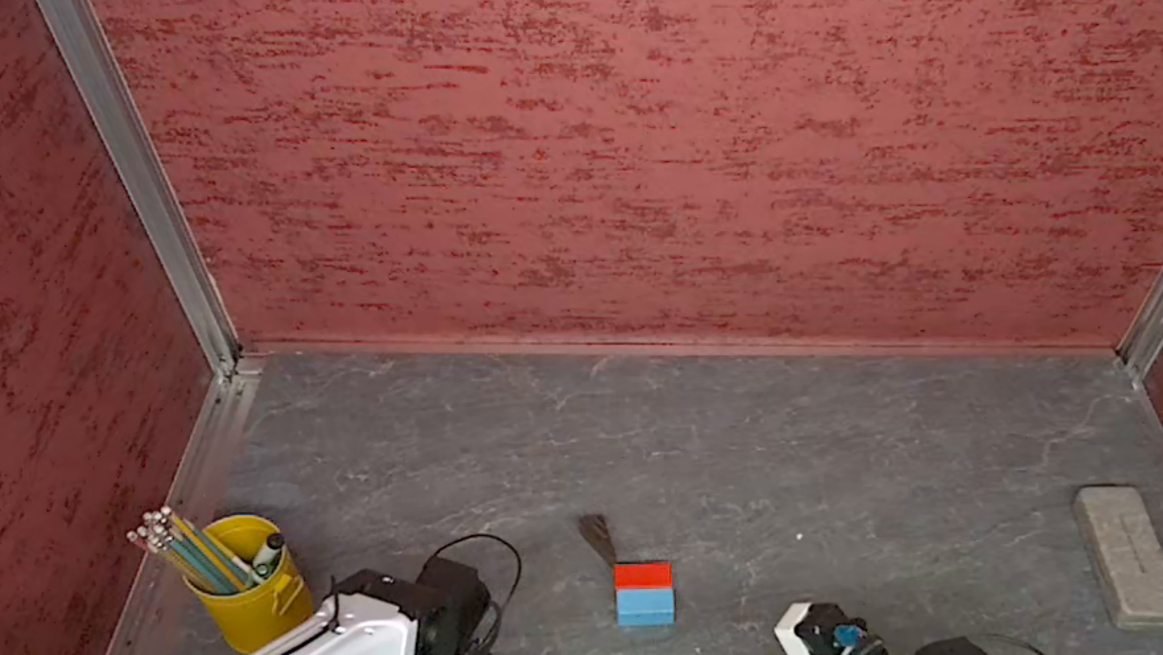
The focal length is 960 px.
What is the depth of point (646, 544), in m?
1.049
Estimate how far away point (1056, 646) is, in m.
0.978
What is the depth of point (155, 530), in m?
0.838
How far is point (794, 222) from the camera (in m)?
1.100
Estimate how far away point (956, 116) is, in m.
0.998
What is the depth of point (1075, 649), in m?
0.976
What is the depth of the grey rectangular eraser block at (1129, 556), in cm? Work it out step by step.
Edge pixels: (1104, 487), (1154, 625)
Physical size: about 16.1 cm
Apparent size = sqrt((1154 - 1104)^2 + (625 - 487)^2) = 147 px
Depth = focal length * physical size / apparent size = 960 * 16.1 / 147 = 105.1 cm
